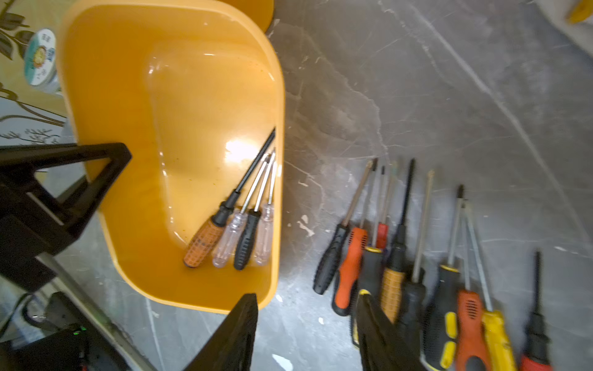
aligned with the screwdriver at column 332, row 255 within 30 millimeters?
nope

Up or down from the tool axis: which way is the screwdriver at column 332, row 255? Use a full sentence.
To aim directly at the screwdriver at column 332, row 255, the end effector must shift, in its own frame, down.

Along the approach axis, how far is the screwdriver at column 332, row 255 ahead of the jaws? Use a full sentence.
In the pointing direction, the distance still to close between the jaws and the screwdriver at column 332, row 255 is 4.1 inches.

